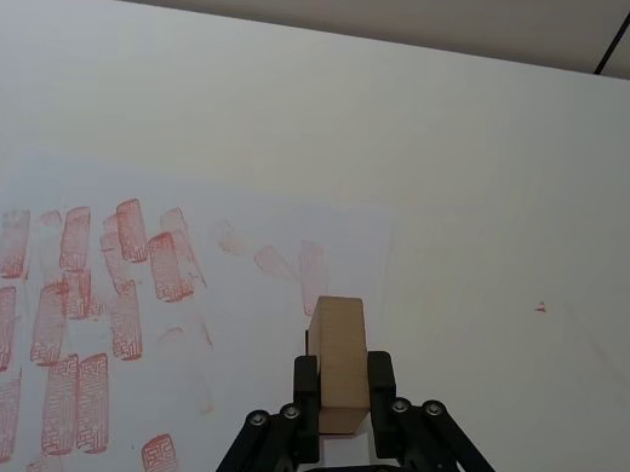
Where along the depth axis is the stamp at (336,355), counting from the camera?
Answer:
0.168 metres from the camera.
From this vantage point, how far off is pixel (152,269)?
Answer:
I'd estimate 0.236 metres.
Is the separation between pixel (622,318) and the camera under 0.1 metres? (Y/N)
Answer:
N
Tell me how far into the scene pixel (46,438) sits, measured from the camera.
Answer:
About 0.192 metres.
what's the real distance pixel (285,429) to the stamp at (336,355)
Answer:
0.033 metres or so.
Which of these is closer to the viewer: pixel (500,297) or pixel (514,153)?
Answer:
The nearer one is pixel (500,297).
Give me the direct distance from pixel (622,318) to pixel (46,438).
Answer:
Estimated: 0.267 metres.
